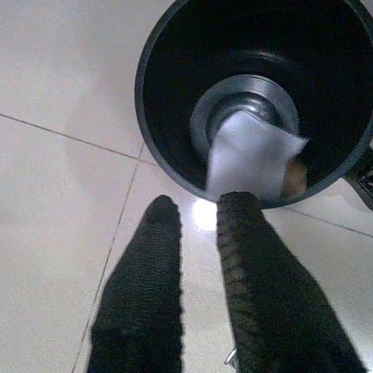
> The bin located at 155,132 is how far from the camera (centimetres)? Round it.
It's 39 centimetres away.
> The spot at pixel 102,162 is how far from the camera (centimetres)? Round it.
It's 59 centimetres away.
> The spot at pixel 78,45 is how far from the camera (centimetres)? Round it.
It's 59 centimetres away.
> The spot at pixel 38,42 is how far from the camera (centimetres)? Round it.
It's 60 centimetres away.
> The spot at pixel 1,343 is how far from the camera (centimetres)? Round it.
It's 65 centimetres away.
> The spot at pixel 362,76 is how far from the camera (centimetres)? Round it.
It's 33 centimetres away.
